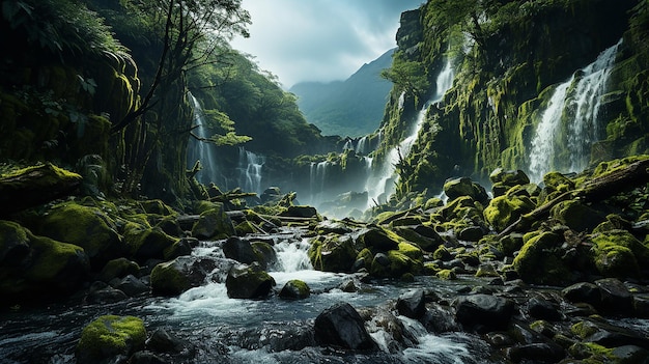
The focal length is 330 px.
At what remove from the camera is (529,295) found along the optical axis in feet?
25.2

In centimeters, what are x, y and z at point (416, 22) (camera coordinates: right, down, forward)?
(1780, -3097, 6353)

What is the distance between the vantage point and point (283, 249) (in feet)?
47.5

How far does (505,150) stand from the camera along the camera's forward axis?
30.0 meters

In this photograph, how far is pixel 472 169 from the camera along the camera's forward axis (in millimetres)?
35875

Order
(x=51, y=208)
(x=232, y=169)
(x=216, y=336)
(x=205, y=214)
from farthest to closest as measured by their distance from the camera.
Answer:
(x=232, y=169) > (x=205, y=214) > (x=51, y=208) > (x=216, y=336)

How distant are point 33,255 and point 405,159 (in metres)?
40.8

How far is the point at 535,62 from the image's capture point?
1134 inches

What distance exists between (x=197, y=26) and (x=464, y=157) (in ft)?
102

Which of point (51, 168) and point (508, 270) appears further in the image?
point (508, 270)

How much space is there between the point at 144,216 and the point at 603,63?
31.0m

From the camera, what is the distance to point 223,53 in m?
21.8

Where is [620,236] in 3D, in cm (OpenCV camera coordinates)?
(814, 151, 901)

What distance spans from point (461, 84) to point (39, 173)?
41.2 metres

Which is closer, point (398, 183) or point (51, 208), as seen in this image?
point (51, 208)

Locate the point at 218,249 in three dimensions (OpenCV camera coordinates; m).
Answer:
(-3.93, 2.49, 12.12)

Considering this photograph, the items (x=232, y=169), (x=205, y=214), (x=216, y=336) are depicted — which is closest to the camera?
(x=216, y=336)

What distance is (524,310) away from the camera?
654 centimetres

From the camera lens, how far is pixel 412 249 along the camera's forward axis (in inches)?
485

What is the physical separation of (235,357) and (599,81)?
91.9 ft

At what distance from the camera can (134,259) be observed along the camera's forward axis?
10.0 metres

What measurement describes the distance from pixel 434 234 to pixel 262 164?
48.7 meters
